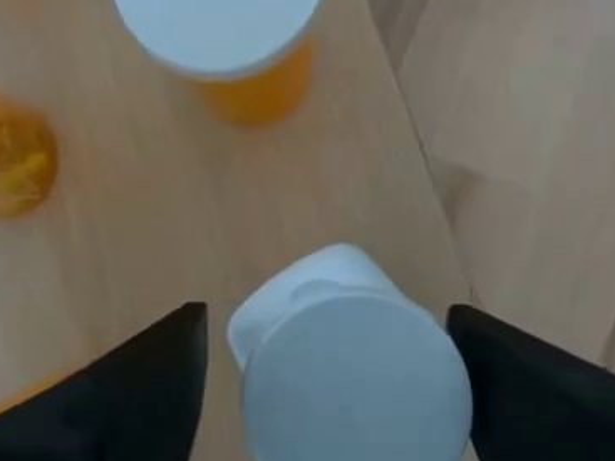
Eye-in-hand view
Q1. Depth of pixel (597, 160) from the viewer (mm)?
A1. That's 217 millimetres.

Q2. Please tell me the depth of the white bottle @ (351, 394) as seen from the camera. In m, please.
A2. Close to 0.086 metres.

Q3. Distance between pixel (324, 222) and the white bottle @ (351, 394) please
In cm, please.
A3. Close to 9.3 centimetres.

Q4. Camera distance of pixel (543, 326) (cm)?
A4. Looks like 21.6 centimetres.

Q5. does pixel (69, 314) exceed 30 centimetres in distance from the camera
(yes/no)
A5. no

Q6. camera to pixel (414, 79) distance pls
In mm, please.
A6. Pixel (414, 79) sits about 219 millimetres away.

